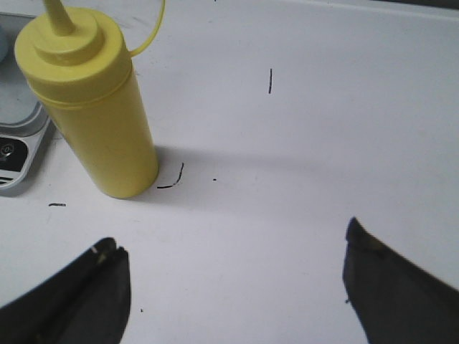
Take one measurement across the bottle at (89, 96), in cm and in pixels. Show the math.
Actual size ≈ 6.0 cm
Edge pixels: (51, 117), (134, 73)
Apparent size = √((134 - 51)² + (117 - 73)²) = 94 px
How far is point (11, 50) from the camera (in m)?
0.366
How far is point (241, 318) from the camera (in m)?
0.290
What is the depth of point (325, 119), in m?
0.392
